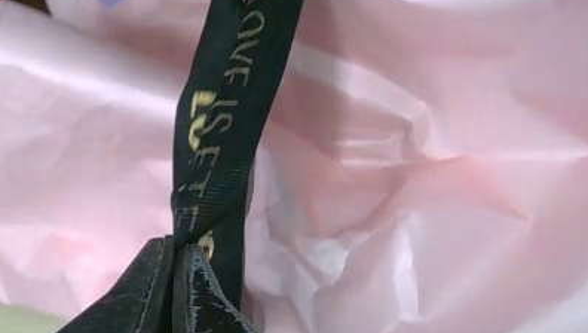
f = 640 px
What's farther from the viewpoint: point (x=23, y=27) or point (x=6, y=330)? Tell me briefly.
Point (x=6, y=330), I'd say.
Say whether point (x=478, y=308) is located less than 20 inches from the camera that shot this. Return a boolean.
true
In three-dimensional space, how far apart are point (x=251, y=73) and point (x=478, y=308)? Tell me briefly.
Just about 4 inches.
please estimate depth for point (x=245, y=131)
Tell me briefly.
7 inches or so.
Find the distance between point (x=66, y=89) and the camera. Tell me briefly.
8 inches or so.
